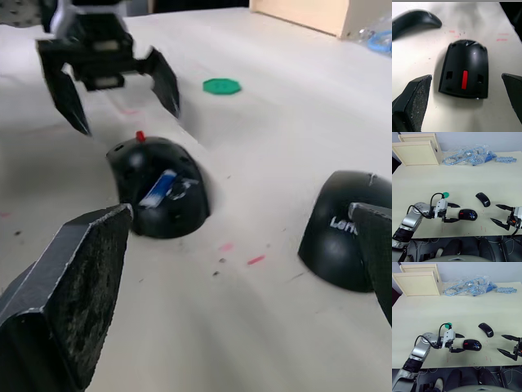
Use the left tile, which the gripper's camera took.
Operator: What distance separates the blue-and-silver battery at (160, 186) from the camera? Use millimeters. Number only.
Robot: 213
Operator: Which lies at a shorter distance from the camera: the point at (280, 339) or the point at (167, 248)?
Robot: point at (280, 339)
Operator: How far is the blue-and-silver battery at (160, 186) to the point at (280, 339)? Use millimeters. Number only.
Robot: 115
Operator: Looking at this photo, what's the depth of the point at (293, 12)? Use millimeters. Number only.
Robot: 690
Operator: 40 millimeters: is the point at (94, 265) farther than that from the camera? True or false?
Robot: True.
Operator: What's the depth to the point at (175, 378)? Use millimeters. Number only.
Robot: 138
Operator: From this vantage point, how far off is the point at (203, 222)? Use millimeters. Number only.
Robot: 219
